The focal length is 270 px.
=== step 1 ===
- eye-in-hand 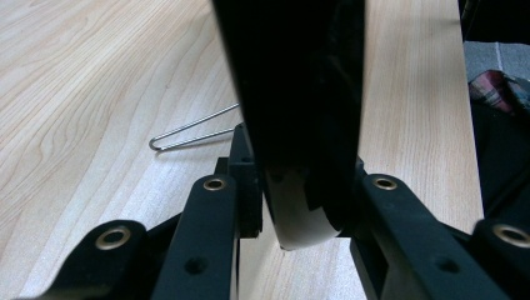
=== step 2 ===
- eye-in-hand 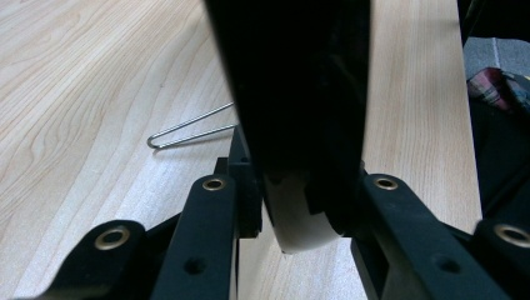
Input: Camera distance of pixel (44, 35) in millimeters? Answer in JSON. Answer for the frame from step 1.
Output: {"answer_mm": 241}
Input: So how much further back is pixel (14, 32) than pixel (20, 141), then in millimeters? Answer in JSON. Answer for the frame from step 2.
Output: {"answer_mm": 58}
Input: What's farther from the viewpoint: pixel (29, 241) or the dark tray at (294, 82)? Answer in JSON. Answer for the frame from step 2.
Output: {"answer": "pixel (29, 241)"}
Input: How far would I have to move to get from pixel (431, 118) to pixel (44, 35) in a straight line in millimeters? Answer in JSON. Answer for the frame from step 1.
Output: {"answer_mm": 338}
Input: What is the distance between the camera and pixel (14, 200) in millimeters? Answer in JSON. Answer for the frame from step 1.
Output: {"answer_mm": 157}
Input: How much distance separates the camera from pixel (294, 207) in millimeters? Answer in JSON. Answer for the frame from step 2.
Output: {"answer_mm": 72}
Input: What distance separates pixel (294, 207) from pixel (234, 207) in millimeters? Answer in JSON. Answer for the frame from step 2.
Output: {"answer_mm": 16}
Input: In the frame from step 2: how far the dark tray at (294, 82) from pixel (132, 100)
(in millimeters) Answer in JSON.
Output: {"answer_mm": 185}
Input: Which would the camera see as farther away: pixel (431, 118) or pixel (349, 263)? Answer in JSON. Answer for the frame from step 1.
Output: {"answer": "pixel (431, 118)"}
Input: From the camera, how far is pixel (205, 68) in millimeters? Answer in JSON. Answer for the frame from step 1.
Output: {"answer_mm": 227}
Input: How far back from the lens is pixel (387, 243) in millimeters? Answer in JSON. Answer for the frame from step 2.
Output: {"answer_mm": 62}
